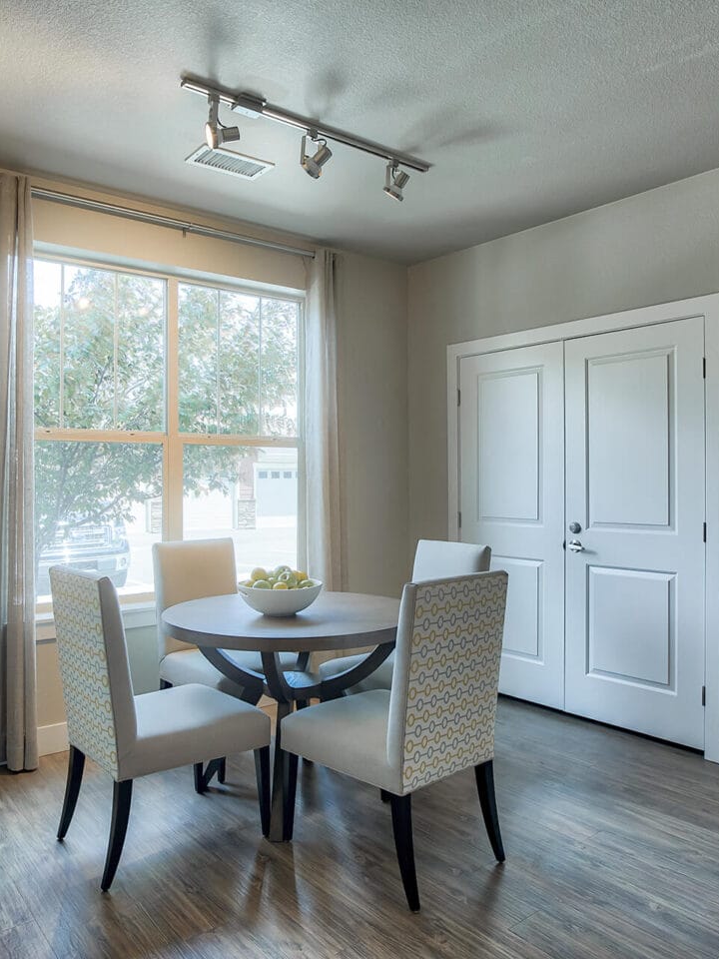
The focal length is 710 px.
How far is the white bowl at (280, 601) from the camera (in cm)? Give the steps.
Edges: (238, 592), (322, 590)
Physical span ≈ 30.3 cm
Apparent span = √((322 − 238)² + (592 − 590)²) = 84 px
Distance from the camera = focal length × physical span ÷ apparent span = 710 × 30.3 ÷ 84 = 256.1 cm
